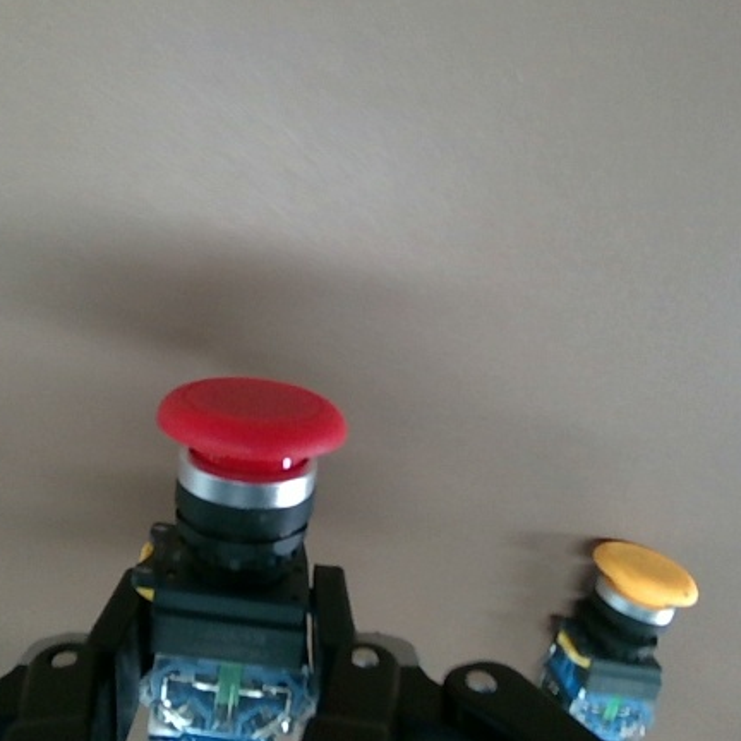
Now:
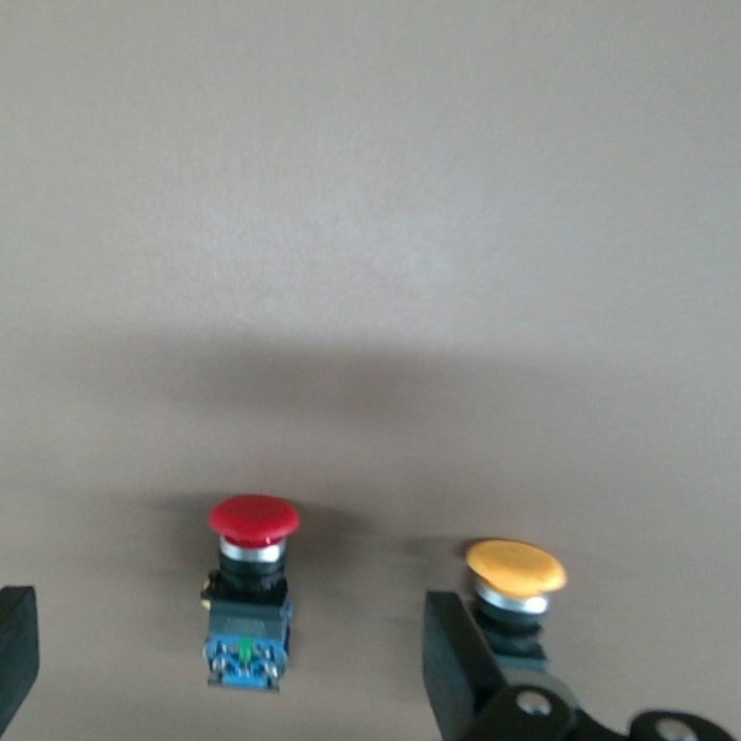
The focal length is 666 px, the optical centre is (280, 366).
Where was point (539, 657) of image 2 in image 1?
[654, 669]
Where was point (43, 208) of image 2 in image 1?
[168, 100]
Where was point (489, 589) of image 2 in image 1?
[614, 592]
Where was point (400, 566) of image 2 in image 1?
[510, 559]
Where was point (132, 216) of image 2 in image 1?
[281, 130]
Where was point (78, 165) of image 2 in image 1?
[221, 52]
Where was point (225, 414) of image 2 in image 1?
[353, 380]
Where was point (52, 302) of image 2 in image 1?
[163, 222]
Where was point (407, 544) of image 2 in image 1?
[522, 537]
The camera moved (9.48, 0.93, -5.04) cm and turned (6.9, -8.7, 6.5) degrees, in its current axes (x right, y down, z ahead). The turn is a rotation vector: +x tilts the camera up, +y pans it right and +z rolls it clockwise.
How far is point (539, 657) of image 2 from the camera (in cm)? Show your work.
In image 1: (654, 669)
Lens distortion: small
Without the rotation = (654, 669) rotated by (-6.9, 8.7, -6.5) degrees = (878, 754)
Shift in x = 878 − 539 = 339 px
Pixels from centre = 878 − 280 = 598 px
Depth = (focal length × move right − pixels from centre × move ahead) ÷ shift = (666 × 9.48 − 598 × (-5.04)) ÷ 339 = (6313.68 − (-3013.92)) ÷ 339 = 9327.6 ÷ 339 = 27.5 cm
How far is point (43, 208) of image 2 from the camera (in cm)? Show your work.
In image 1: (168, 100)
Lens distortion: small
Without the rotation = (168, 100) rotated by (-6.9, 8.7, -6.5) degrees = (249, 200)
Shift in x = 249 − 43 = 206 px
Pixels from centre = 249 − 280 = -31 px
Depth = (focal length × move right − pixels from centre × move ahead) ÷ shift = (666 × 9.48 − (-31) × (-5.04)) ÷ 206 = (6313.68 − 156.24) ÷ 206 = 6157.44 ÷ 206 = 29.9 cm
